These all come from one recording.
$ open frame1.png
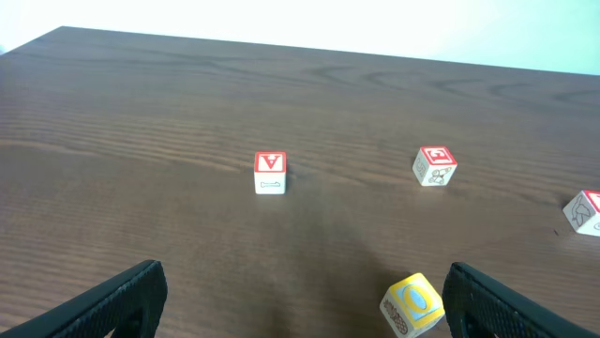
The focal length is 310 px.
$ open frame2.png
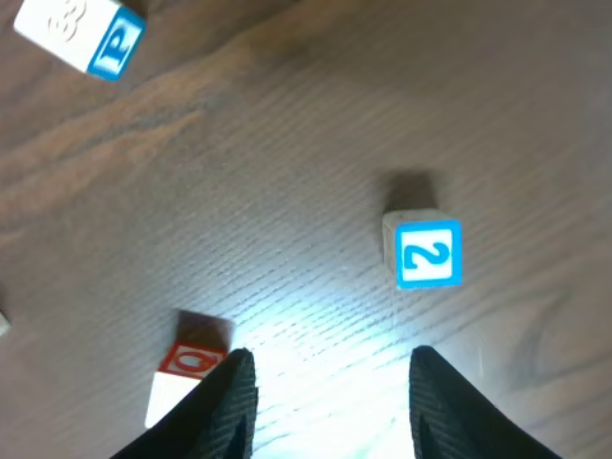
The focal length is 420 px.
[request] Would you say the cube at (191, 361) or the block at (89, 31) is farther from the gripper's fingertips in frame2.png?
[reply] block
